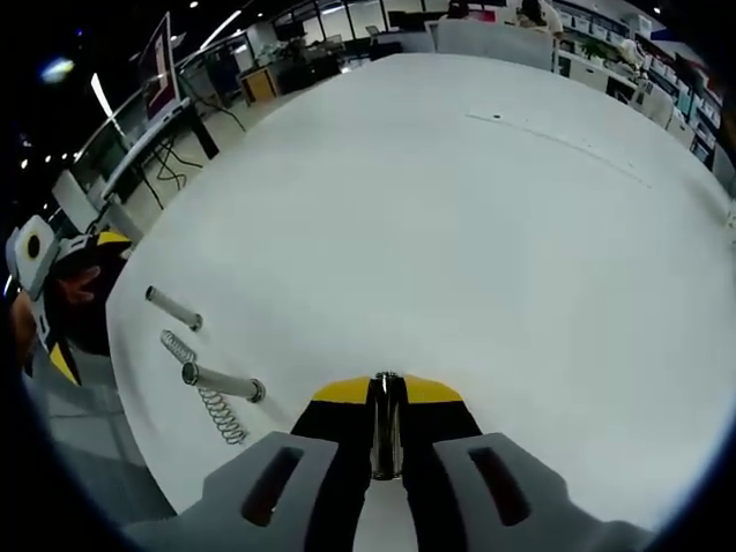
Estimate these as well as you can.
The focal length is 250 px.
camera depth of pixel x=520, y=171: 19 cm
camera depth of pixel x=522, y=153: 20 cm
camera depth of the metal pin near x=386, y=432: 9 cm
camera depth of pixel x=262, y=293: 18 cm
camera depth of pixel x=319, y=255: 18 cm
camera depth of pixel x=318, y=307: 16 cm
